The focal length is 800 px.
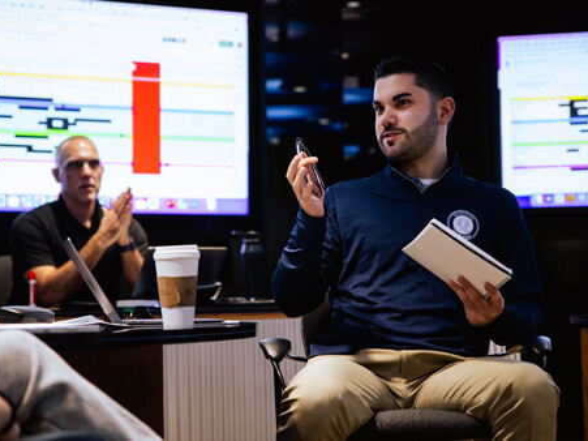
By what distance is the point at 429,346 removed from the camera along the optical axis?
7.07 ft

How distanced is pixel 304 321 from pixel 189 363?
772 millimetres

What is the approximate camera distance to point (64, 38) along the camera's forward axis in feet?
9.92

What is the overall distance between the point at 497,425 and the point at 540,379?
154 mm

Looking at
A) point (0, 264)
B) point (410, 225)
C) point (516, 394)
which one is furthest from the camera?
point (0, 264)

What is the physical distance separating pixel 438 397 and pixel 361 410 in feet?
0.79

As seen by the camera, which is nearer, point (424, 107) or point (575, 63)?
point (424, 107)

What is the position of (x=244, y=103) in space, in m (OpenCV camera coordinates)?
(-0.20, -0.48, 3.28)

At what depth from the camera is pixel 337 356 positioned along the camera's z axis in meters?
2.10

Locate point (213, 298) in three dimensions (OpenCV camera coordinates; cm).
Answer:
(-30, 29, 299)

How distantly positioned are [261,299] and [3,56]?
4.37 feet

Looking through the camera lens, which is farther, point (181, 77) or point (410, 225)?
point (181, 77)

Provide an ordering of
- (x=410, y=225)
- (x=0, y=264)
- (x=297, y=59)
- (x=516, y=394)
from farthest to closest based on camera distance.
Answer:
(x=297, y=59), (x=0, y=264), (x=410, y=225), (x=516, y=394)

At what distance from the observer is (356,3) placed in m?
3.69

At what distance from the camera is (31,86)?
9.73 feet

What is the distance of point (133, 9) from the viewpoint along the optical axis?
10.2 ft

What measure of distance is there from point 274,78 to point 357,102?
4.71 feet

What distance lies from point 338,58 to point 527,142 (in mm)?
1651

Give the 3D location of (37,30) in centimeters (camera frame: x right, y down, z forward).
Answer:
(-97, -71, 298)

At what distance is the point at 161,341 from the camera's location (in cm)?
143

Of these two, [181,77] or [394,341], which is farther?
[181,77]

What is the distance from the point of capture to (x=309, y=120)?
4930 millimetres

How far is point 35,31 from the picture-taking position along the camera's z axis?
9.77 ft
